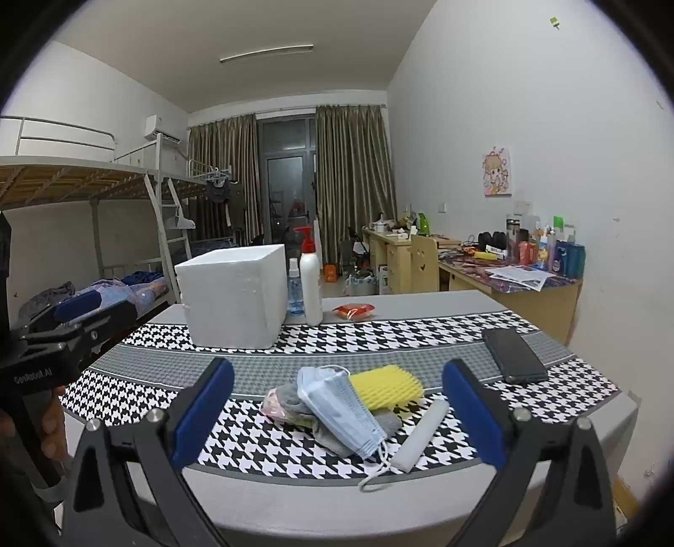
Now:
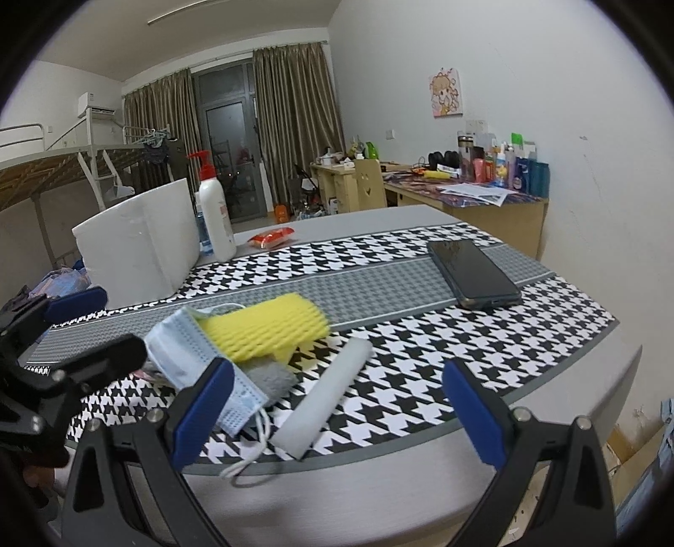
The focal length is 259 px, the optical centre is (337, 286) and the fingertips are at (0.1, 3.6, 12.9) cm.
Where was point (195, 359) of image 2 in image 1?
[345, 407]
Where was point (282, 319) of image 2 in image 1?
[397, 383]
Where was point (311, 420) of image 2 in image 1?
[414, 450]
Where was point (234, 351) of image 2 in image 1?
[369, 403]
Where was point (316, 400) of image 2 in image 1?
[416, 438]
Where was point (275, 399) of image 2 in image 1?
[388, 437]
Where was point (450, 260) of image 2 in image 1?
[499, 345]
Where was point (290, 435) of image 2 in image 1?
[401, 459]
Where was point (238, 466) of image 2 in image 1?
[366, 479]
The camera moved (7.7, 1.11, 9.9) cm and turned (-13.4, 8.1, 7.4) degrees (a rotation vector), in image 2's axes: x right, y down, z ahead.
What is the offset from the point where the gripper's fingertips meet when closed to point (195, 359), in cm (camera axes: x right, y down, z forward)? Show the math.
Same point in image 1: (345, 407)
Lens distortion: too large to triangulate
Depth by eye ≈ 14.1 cm
Right of the camera ≈ -9.0 cm
Down from the camera ≈ 4.6 cm
From the fingertips = (right, down, depth) - fingertips = (-9.0, 4.6, 14.1) - (0.1, 3.6, 12.9) = (-9.1, 1.0, 1.2) cm
Between the fingers? no
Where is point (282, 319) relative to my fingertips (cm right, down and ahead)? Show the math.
Same point in image 1: (397, 383)
Lens distortion: too large to triangulate
Depth by eye ≈ 19.8 cm
Right of the camera = (x - centre x) · depth / focal length = (282 - 337) · 19.8 / 259 = -4.2 cm
Down from the camera = (y - centre y) · depth / focal length = (319 - 286) · 19.8 / 259 = 2.5 cm
From the fingertips = (right, down, depth) - fingertips = (-4.2, 2.5, 19.8) - (0.1, 3.6, 12.9) = (-4.3, -1.1, 6.9) cm
Between the fingers? no
